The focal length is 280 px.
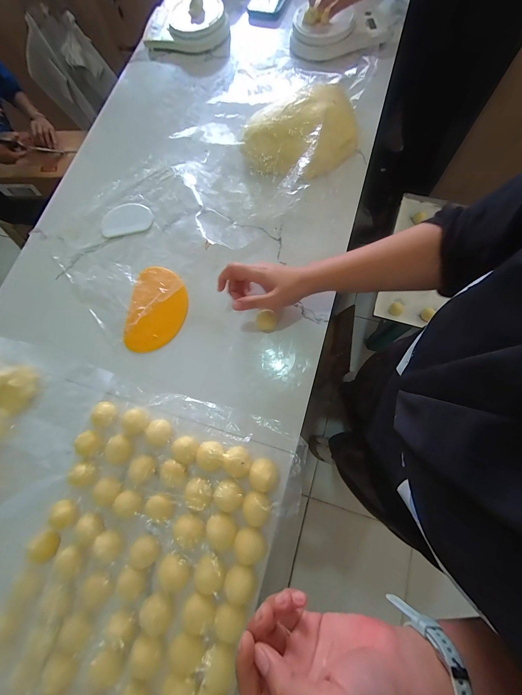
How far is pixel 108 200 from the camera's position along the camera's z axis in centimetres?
54.0

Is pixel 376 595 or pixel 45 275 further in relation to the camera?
pixel 376 595

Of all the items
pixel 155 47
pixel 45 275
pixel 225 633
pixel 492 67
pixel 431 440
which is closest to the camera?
pixel 431 440

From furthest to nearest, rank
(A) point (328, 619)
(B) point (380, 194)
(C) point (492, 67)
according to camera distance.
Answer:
(B) point (380, 194), (C) point (492, 67), (A) point (328, 619)

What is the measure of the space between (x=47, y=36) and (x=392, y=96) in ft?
4.095

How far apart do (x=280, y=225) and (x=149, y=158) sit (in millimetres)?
302

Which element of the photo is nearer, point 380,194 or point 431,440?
point 431,440

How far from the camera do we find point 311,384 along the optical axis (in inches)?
16.67

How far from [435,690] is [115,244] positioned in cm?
66.1

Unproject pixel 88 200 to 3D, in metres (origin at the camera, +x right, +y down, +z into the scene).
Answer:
(-0.337, -0.288, 0.542)

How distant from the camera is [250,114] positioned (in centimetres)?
49.3

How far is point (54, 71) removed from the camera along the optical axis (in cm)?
109.6

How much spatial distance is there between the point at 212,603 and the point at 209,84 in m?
0.916

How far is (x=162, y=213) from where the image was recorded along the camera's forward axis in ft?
1.704

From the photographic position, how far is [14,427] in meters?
0.421

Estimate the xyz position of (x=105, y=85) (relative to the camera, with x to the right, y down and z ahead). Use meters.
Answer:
(-0.617, -1.043, 1.105)

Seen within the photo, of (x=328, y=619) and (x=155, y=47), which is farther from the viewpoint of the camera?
(x=155, y=47)

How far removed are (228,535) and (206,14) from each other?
1030mm

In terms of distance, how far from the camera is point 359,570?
0.965 metres

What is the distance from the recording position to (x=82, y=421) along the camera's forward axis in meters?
0.425

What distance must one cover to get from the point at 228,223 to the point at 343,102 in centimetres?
30.2

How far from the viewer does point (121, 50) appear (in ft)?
3.373

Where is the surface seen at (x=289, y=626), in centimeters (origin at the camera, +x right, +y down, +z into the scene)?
(2.4, 23.0, 22.9)
